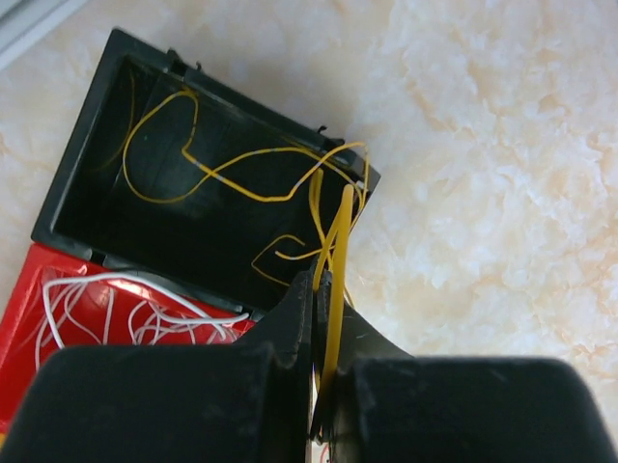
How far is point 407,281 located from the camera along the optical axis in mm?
339

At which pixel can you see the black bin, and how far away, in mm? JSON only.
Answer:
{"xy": [82, 183], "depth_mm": 204}

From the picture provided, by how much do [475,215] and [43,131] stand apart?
34.3cm

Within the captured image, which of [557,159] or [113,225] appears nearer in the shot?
[113,225]

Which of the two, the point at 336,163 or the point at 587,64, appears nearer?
the point at 336,163

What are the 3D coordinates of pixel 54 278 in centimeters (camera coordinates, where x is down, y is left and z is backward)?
(2.6, 14.5, -20.9)

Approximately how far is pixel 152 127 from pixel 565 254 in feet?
1.263

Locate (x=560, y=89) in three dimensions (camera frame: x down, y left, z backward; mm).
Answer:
(-123, -212, -320)

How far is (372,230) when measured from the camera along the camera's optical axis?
0.320 metres

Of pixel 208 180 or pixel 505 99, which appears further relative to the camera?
pixel 505 99

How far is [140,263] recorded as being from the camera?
212 mm

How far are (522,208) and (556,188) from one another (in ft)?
0.123

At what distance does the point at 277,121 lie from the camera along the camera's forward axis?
0.683 feet

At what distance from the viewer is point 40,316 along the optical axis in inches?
9.07

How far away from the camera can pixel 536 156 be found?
1.088ft

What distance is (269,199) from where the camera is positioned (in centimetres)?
29.2

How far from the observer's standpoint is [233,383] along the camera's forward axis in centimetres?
3.2

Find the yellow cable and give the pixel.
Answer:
[339,257]

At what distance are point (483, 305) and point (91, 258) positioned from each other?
0.329 meters
